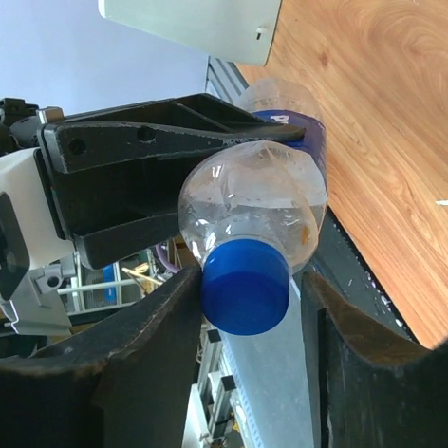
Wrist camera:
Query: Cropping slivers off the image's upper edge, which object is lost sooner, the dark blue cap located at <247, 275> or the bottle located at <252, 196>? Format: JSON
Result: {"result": "the bottle"}
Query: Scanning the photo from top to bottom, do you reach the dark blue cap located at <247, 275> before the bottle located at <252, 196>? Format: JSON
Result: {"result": "no"}
